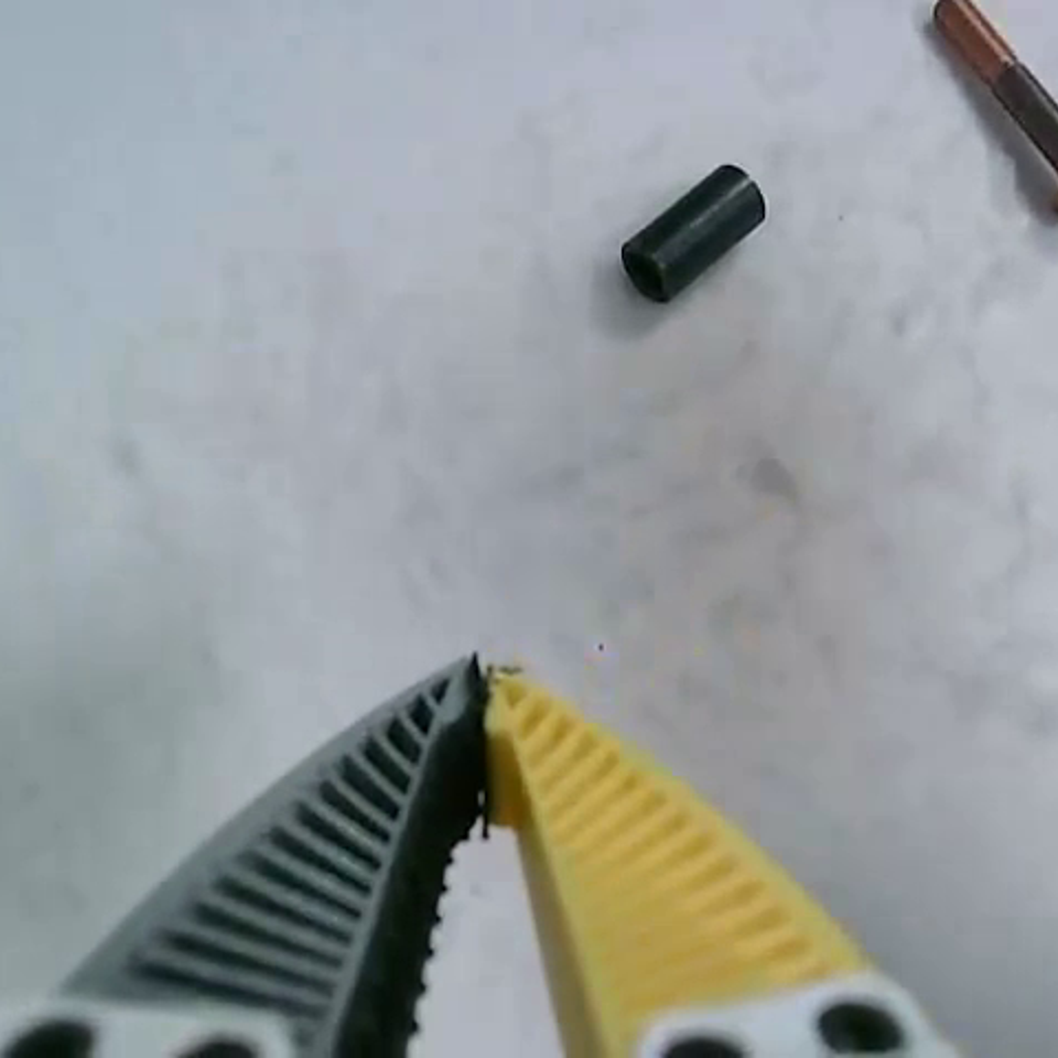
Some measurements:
The true length of the sleeve, not its pixel size, is 0.038 metres.
Side to side, the width of the sleeve is about 0.017 metres.
The straight-line distance between the bolt near column 1034, row 113 and the sleeve near column 693, row 234 is 0.102 metres.
